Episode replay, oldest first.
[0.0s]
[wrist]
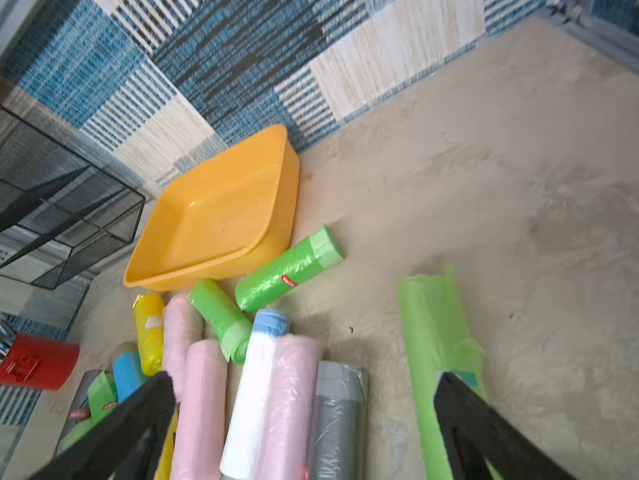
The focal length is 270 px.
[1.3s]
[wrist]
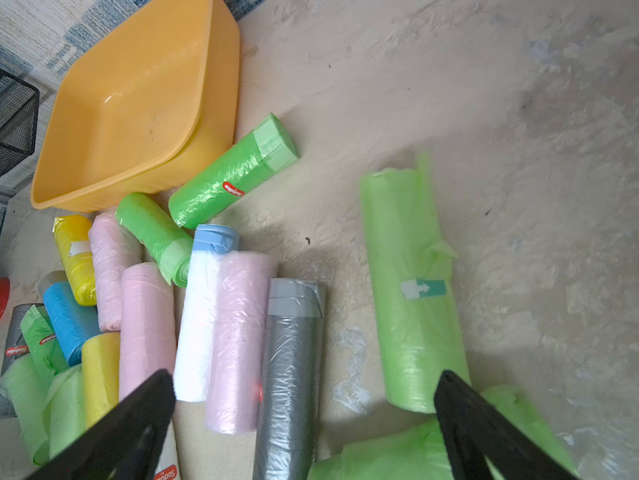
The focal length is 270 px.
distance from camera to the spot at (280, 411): 19.3 centimetres.
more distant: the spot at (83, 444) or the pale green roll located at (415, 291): The pale green roll located at (415, 291).
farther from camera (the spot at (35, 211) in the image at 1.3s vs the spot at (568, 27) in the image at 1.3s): The spot at (35, 211) in the image at 1.3s.
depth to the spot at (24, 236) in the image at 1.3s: 53.7 centimetres.
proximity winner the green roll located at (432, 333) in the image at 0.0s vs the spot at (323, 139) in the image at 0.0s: The green roll located at (432, 333) in the image at 0.0s.
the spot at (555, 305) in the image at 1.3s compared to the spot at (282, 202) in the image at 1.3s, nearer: The spot at (555, 305) in the image at 1.3s.
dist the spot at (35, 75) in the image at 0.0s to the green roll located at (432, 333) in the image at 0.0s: 67.5 centimetres.
